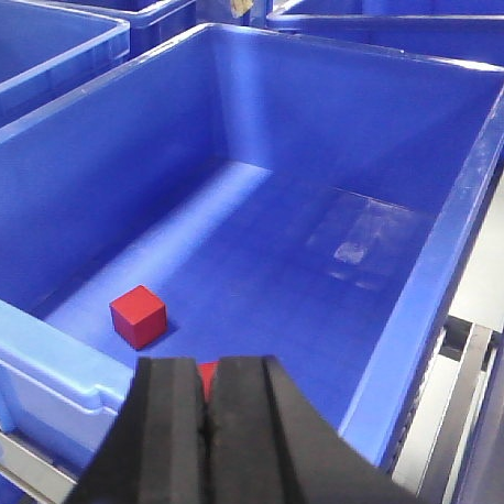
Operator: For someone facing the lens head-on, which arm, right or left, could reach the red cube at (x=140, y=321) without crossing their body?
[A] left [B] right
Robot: B
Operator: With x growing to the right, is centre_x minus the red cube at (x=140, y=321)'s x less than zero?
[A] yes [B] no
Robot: B
